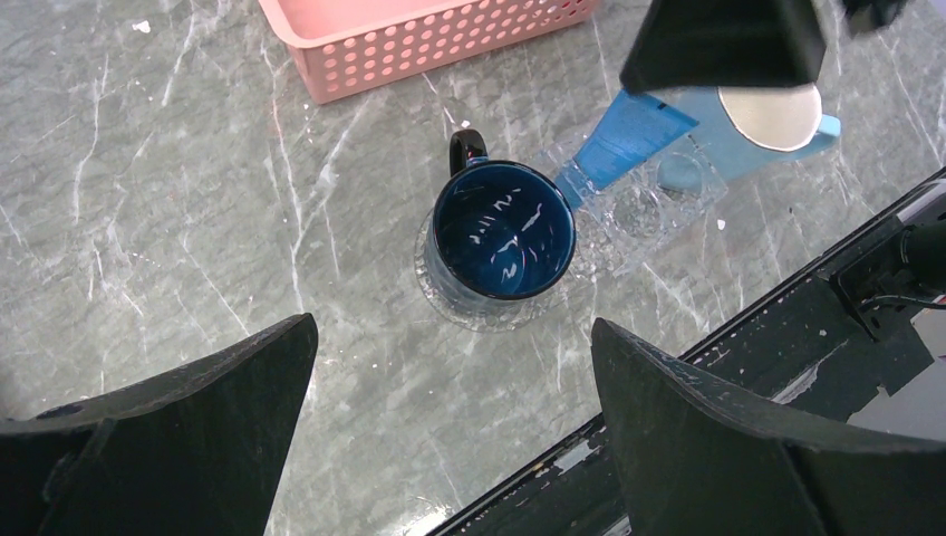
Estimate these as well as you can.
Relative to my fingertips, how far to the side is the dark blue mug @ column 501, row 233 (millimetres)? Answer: Right: 27 mm.
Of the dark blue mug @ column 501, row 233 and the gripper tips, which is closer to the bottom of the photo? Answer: The gripper tips.
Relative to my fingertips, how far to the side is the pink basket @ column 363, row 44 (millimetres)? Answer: Left: 70 mm.
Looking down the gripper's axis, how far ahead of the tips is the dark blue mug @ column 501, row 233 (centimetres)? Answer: 17.0 cm.
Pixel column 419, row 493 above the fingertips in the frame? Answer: No.
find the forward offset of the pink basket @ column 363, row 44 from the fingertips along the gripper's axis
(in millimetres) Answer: 242 mm.
